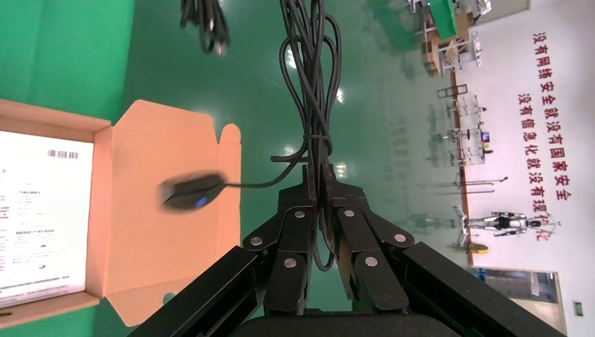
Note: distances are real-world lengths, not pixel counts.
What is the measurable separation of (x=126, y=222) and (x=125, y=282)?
0.08m

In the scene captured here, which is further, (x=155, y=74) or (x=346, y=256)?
(x=155, y=74)

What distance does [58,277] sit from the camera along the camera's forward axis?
0.40 meters

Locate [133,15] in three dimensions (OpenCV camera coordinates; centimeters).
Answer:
(-28.8, -27.1, 52.6)

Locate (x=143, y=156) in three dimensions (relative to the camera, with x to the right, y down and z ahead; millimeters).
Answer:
(-236, -24, 461)

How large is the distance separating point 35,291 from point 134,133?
0.768ft

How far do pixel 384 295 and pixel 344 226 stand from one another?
0.03 m

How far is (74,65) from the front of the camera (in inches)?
17.40

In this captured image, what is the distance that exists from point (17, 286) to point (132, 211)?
0.482ft

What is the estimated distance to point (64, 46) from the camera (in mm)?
435

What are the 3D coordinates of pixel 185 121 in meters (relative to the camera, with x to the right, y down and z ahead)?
(-0.197, -0.088, 0.529)

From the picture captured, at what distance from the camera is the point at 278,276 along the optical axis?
3.36 inches

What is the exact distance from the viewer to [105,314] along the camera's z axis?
441 mm

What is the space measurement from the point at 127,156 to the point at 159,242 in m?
0.14

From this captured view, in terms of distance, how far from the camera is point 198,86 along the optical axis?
627mm

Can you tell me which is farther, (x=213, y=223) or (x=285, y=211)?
(x=213, y=223)

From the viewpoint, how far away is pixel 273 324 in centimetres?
6.7

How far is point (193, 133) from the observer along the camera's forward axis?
0.54 meters

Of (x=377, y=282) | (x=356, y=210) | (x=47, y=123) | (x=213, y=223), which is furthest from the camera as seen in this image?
(x=213, y=223)

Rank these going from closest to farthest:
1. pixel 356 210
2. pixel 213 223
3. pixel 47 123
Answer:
1. pixel 356 210
2. pixel 47 123
3. pixel 213 223

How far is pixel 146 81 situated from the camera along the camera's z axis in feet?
1.75

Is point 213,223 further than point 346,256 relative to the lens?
Yes

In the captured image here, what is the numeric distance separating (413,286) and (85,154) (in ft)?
1.61
